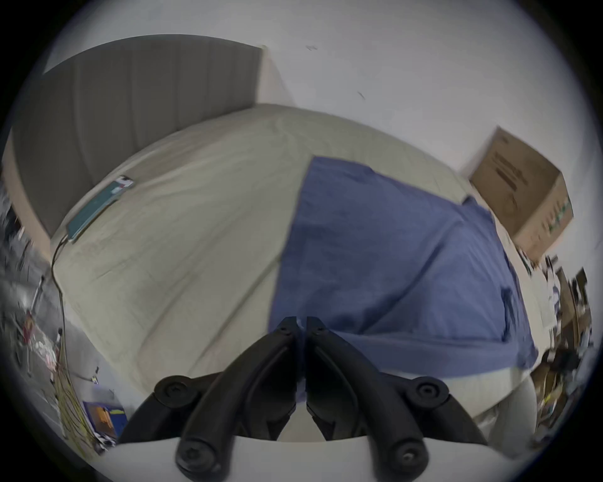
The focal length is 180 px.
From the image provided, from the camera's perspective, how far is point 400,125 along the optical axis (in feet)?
2.580

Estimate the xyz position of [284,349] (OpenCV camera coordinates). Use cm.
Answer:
(-0.8, 5.0, 7.3)

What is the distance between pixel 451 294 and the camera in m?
0.177

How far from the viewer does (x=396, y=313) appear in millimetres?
149

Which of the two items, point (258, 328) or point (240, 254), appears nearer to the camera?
point (258, 328)

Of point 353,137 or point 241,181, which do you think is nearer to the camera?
point 241,181

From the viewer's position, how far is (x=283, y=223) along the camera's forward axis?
215mm

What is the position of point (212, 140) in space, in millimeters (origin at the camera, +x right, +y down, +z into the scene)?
(-223, -251, 361)

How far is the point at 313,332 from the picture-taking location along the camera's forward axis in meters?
0.082

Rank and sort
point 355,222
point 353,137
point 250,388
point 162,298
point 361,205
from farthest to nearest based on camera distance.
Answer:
point 353,137 > point 361,205 > point 355,222 > point 162,298 > point 250,388

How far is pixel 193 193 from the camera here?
22.6 centimetres

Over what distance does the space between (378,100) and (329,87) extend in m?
0.280

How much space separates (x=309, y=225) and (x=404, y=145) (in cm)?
88.6

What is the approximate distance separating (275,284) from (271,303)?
0.74 inches

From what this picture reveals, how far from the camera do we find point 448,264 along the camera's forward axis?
21.1cm

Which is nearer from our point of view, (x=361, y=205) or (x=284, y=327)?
(x=284, y=327)

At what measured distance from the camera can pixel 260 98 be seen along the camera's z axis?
83.2cm

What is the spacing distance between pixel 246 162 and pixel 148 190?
184 millimetres

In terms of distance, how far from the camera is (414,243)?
0.747 ft

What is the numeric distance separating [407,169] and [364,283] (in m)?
0.471

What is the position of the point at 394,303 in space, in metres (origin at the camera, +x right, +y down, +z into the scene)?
(0.094, 0.062, 0.159)

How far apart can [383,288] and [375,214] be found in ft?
0.431

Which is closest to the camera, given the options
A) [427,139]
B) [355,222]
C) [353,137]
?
[355,222]
